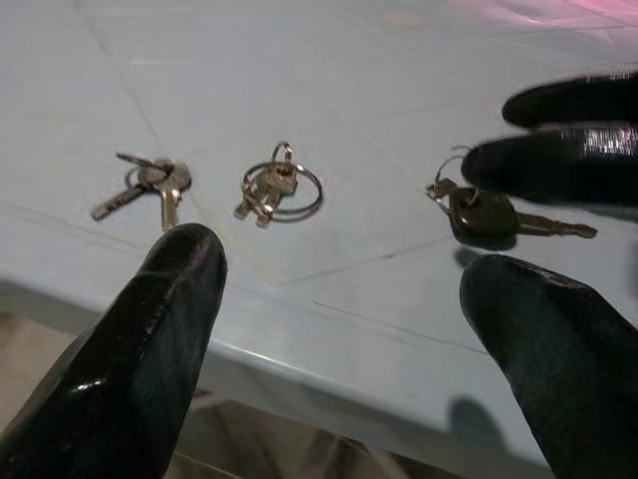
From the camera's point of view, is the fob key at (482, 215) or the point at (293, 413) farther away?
The fob key at (482, 215)
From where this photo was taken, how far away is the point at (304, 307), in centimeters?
Around 17 centimeters
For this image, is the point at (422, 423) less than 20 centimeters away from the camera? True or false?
True
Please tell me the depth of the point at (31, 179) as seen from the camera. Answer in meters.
Around 0.20 meters
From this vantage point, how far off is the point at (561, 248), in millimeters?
Around 199 millimeters
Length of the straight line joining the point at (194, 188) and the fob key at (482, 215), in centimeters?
Around 15 centimeters
